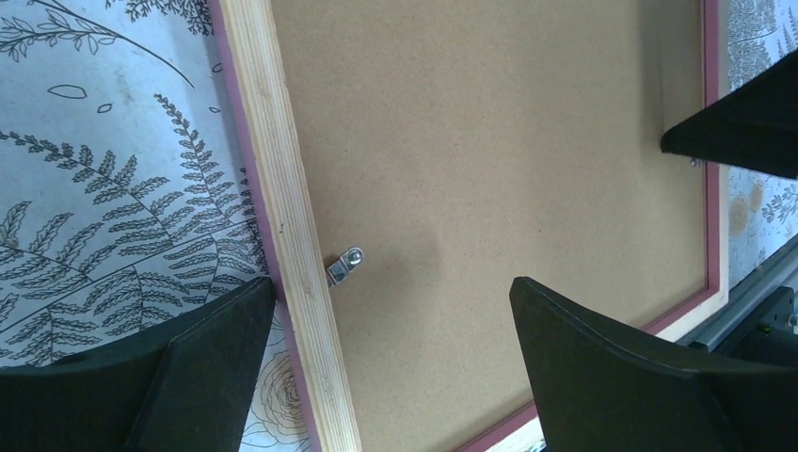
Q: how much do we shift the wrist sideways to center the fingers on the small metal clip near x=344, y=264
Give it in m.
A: Just about 0.020 m left.
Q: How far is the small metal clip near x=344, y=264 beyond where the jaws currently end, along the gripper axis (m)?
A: 0.013 m along the approach axis.
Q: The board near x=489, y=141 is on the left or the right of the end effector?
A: Confirmed: right.
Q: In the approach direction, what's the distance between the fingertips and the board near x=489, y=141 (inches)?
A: Around 3.0 in to go.
